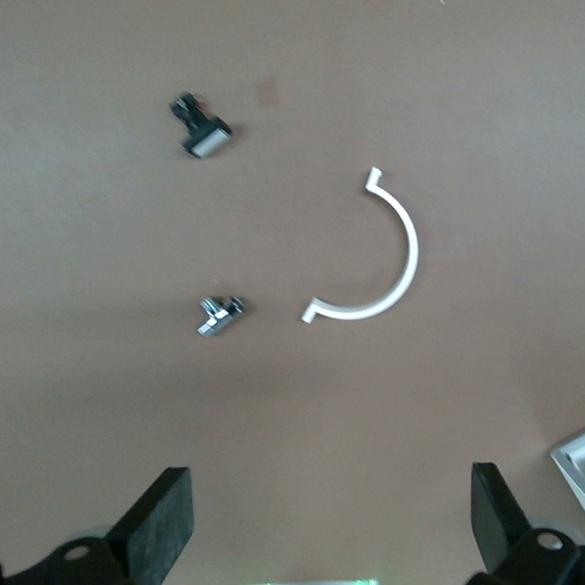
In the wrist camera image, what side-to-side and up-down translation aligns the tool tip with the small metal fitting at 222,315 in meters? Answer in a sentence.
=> Lining up the fingers on the small metal fitting at 222,315 means moving them 0.157 m left and 0.006 m up.
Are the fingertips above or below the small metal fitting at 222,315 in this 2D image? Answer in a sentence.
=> In the 2D image, the fingertips are below the small metal fitting at 222,315.
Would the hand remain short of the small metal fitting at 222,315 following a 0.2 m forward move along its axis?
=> yes
